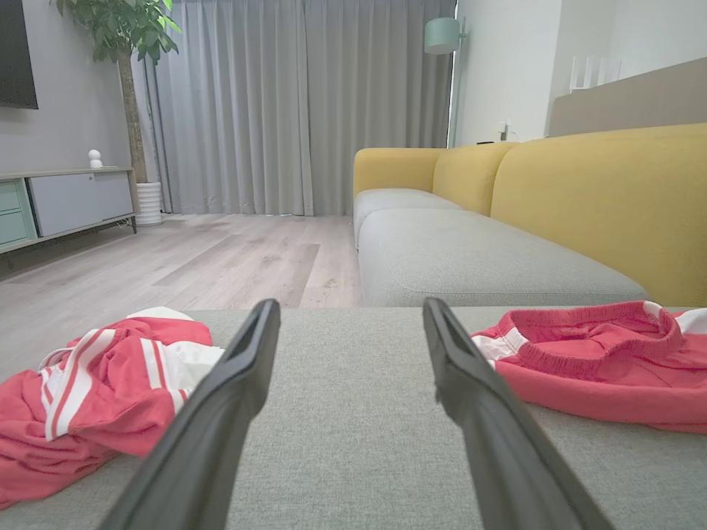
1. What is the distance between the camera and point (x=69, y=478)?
8.5 in
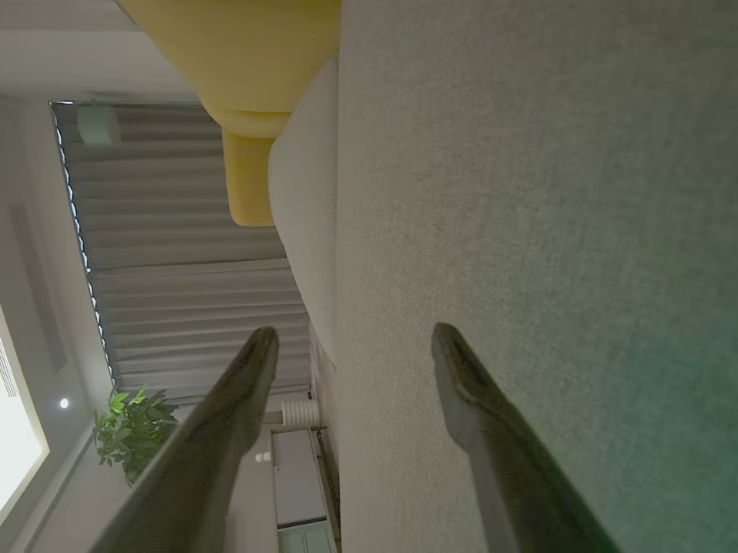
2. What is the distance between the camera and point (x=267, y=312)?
151.8 in
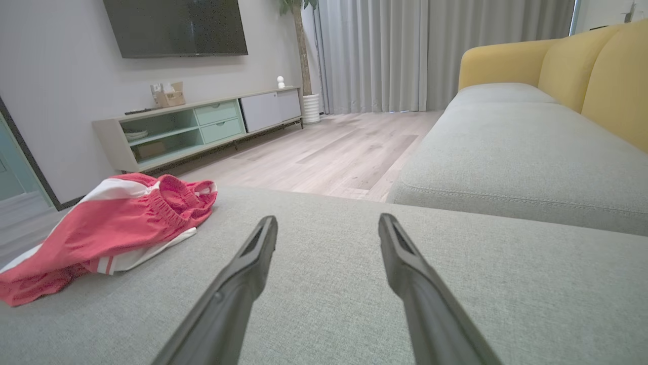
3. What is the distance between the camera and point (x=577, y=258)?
9.6 in
